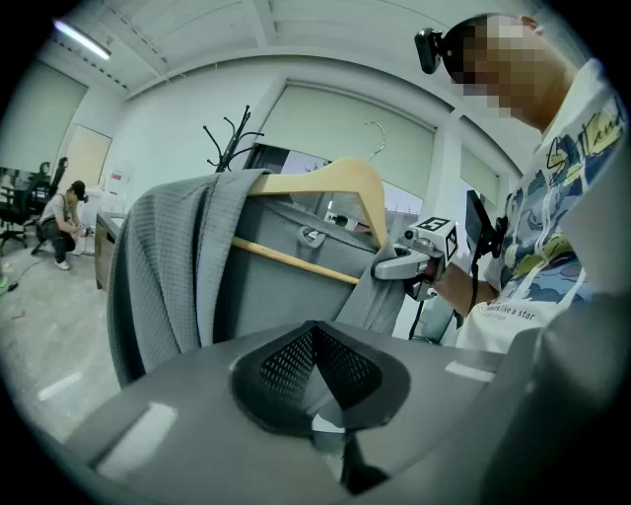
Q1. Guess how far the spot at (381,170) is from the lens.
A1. 103cm

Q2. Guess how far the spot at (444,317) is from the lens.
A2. 127cm

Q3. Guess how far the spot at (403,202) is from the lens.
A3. 118cm

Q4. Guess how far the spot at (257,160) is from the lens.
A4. 119cm

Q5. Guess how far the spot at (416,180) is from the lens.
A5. 102cm

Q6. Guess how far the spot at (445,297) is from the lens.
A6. 27cm

